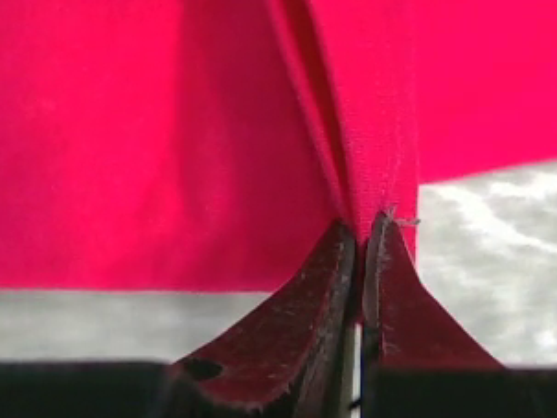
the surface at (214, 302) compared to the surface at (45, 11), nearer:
The surface at (45, 11)
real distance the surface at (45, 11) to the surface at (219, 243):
7.6 centimeters
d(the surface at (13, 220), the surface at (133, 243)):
3.1 centimeters
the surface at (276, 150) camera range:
20.0 centimeters
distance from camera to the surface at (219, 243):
21.0 centimeters
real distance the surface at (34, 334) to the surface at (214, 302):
5.2 centimeters
